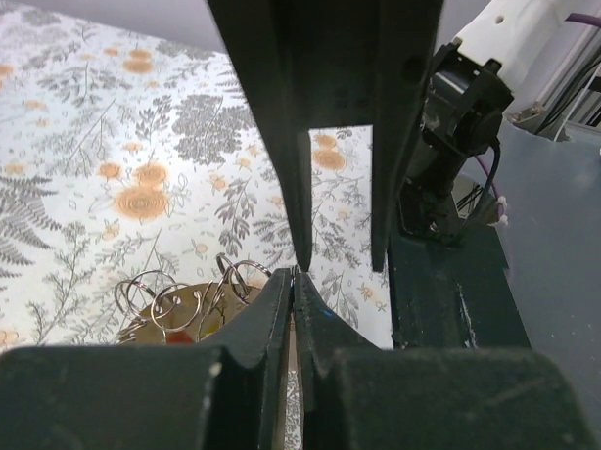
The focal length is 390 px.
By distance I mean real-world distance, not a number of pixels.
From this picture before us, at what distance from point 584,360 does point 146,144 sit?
468 millimetres

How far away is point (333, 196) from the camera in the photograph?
0.416m

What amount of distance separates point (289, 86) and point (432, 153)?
0.310 m

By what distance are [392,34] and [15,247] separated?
0.309 metres

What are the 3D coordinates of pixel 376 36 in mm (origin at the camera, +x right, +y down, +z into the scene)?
(26, -64, 132)

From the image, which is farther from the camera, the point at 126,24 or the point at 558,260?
the point at 126,24

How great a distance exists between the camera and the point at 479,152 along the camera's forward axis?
0.399 meters

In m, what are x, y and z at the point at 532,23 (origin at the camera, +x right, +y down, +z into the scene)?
(0.198, -0.171, 0.329)

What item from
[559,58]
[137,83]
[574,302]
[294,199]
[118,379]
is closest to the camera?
[118,379]

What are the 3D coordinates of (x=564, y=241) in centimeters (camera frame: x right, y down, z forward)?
(30.9, 1.9, 44.9)

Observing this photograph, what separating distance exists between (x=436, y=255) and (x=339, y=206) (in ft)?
0.358

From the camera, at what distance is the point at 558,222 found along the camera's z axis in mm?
474

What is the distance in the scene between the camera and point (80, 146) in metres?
0.389

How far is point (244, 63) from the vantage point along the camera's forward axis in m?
0.133

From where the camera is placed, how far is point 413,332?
12.33 inches

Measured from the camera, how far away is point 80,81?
47.4 centimetres

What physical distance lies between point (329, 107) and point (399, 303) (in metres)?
0.226

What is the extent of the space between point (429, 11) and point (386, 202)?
0.065 meters

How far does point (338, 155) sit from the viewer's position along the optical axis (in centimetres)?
47.5

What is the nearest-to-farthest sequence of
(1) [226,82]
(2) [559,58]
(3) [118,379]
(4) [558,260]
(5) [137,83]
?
(3) [118,379]
(4) [558,260]
(5) [137,83]
(1) [226,82]
(2) [559,58]

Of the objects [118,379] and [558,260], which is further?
[558,260]

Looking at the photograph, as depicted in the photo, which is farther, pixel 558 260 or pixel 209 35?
pixel 209 35

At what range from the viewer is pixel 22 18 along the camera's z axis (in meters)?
0.565
